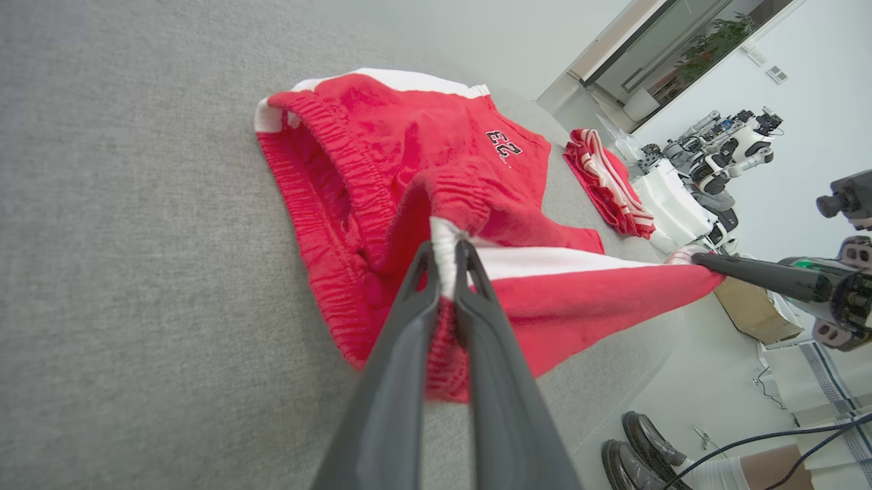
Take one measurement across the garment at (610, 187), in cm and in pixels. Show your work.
Physical size ≈ 18.2 cm
Endpoints: (573, 130), (642, 237)
Apparent size = √((642 - 573)² + (237 - 130)²) = 127 px
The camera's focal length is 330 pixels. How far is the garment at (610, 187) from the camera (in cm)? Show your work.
Distance = focal length × physical size / apparent size = 330 × 18.2 / 127 = 47.3 cm
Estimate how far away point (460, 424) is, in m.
0.167
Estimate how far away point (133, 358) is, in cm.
10.2
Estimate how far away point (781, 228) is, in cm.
288.6
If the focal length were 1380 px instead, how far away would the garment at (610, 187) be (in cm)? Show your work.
Distance = focal length × physical size / apparent size = 1380 × 18.2 / 127 = 197.8 cm
